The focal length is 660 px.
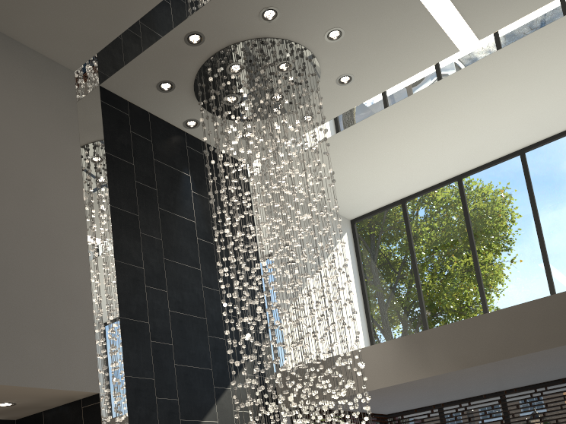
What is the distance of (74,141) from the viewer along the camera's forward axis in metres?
6.34

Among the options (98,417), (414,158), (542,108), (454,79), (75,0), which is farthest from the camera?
(414,158)

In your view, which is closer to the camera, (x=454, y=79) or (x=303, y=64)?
(x=303, y=64)

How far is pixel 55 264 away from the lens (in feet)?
18.3

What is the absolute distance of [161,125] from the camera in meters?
7.55

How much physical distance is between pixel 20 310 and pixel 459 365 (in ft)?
13.9

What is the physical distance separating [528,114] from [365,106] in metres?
2.15

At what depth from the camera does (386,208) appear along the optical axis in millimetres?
10392

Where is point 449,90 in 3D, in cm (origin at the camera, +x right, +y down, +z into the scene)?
(184, -128, 796)

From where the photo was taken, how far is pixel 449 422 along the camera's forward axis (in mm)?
8798

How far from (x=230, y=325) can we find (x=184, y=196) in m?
1.49

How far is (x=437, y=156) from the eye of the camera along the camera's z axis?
9272mm

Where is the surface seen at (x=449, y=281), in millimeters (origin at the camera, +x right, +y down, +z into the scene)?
(2350, 979, 9460)

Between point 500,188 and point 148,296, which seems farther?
point 500,188

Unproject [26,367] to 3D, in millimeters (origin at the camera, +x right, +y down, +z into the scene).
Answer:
(-2002, 1172, 4910)

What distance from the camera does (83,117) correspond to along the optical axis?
6.57 metres

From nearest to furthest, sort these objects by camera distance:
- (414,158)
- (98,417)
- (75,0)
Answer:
(98,417) → (75,0) → (414,158)

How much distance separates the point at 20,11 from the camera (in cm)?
597

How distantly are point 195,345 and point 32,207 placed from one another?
2096 millimetres

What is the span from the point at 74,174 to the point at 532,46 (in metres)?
4.80

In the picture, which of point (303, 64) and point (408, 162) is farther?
point (408, 162)

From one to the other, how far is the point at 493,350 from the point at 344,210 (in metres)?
4.26

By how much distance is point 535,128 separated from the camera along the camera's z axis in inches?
355
